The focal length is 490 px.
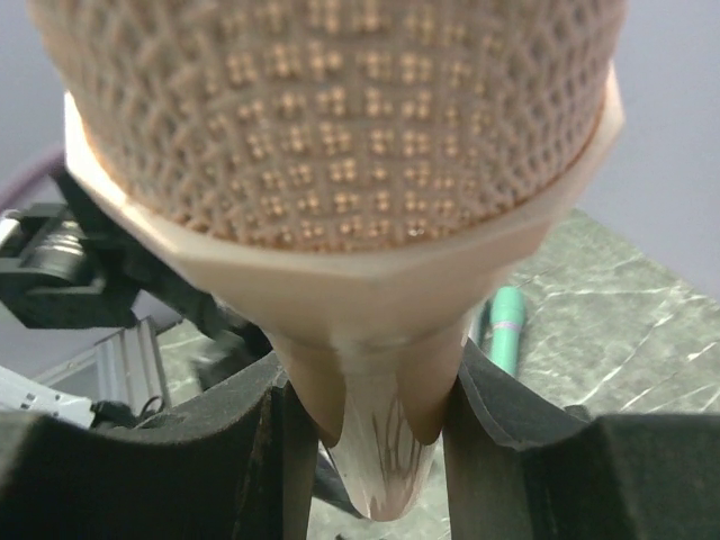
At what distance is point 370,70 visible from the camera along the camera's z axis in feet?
0.152

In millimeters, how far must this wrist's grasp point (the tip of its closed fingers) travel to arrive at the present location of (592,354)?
549

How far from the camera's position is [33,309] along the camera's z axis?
0.323 metres

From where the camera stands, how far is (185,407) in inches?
3.36

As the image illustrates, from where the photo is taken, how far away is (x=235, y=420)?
7.4 centimetres

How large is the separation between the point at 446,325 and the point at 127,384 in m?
0.807

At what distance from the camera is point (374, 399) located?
88 mm

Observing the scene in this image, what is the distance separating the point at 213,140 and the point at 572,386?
24.49 inches

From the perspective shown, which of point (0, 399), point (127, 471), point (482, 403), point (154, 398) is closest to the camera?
point (127, 471)

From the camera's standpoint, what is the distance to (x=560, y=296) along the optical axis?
67.7 cm

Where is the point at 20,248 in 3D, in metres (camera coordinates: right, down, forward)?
(-0.215, -0.014, 0.327)

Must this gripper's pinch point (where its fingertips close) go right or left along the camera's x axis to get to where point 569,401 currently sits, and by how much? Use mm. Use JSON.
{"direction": "right", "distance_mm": 248}

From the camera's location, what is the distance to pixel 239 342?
9.23 inches

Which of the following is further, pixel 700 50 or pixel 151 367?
pixel 151 367

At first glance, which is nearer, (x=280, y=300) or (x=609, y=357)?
(x=280, y=300)

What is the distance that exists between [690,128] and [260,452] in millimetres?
640

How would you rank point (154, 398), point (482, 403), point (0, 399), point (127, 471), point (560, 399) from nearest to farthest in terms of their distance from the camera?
point (127, 471) < point (482, 403) < point (0, 399) < point (560, 399) < point (154, 398)

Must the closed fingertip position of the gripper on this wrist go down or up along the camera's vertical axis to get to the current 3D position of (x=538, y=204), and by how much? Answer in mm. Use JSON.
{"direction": "up", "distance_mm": 26}

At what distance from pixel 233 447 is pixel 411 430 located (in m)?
0.043

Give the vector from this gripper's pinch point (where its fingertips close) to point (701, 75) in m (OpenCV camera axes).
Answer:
(0.363, -0.229, 0.345)

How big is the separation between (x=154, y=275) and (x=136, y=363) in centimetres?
55.5

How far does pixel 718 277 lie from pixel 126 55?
729mm

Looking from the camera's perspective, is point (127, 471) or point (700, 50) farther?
point (700, 50)

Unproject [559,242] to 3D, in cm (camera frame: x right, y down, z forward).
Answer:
(31.6, -4.3, 74.7)

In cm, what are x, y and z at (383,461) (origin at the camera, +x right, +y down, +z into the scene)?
(0.5, 4.1, 10.5)

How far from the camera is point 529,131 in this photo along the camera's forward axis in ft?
0.177

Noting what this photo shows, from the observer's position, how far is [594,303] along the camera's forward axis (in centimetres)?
65.5
